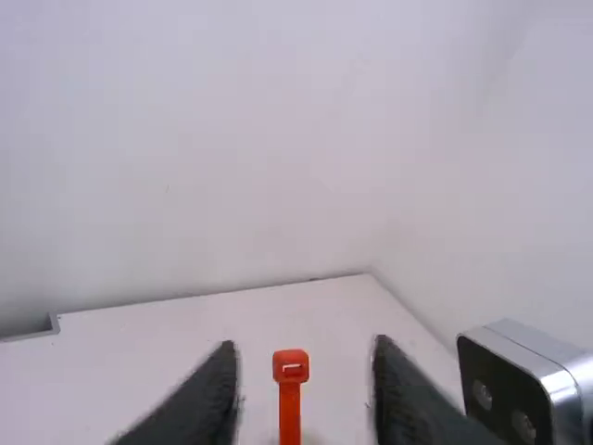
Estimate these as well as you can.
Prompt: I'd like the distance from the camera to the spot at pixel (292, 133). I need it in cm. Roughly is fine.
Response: 56

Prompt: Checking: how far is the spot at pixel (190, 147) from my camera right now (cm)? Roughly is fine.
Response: 47

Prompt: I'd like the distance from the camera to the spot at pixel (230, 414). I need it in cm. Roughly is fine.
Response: 8

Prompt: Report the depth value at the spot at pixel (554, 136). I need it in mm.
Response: 751

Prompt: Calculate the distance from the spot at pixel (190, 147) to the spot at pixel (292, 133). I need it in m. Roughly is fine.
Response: 0.17

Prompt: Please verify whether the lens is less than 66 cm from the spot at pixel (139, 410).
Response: Yes.

